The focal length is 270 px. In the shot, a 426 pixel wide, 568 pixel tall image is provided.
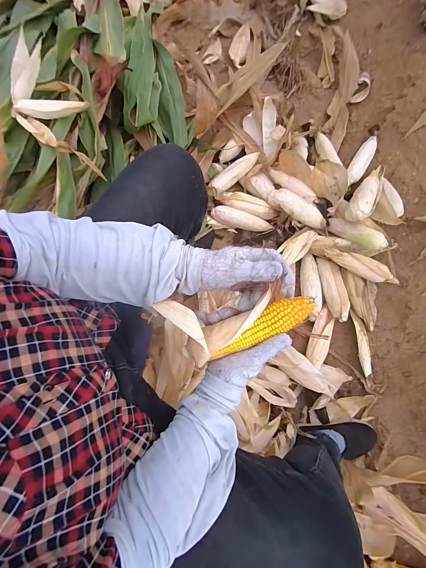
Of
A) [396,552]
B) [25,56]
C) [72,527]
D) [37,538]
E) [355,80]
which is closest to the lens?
[37,538]

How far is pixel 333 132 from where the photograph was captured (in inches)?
38.26

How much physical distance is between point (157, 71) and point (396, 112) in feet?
2.618

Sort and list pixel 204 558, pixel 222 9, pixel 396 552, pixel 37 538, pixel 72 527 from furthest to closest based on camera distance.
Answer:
1. pixel 222 9
2. pixel 396 552
3. pixel 204 558
4. pixel 72 527
5. pixel 37 538

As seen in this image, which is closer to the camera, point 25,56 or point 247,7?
point 25,56

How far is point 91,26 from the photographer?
0.771 meters

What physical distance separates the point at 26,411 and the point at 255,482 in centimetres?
30.4

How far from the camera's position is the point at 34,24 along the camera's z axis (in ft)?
2.871

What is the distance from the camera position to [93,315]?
39.3 centimetres

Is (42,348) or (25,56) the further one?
(25,56)

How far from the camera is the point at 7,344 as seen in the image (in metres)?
0.230

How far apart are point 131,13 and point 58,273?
1.008 metres

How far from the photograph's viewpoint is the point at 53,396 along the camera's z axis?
243 millimetres

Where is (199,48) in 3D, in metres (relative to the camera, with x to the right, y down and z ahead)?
(-0.054, -0.923, 1.058)

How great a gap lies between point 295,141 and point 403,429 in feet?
3.123

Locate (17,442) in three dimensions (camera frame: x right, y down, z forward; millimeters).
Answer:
(-147, 120, 204)

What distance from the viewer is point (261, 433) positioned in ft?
2.166

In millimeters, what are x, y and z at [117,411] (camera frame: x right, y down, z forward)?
(-117, 156, 332)

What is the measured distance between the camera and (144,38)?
86.3cm

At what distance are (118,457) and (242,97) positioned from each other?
1.013 m

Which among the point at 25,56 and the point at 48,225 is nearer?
the point at 48,225

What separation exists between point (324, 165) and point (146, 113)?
1.802ft

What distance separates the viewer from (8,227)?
1.022 ft
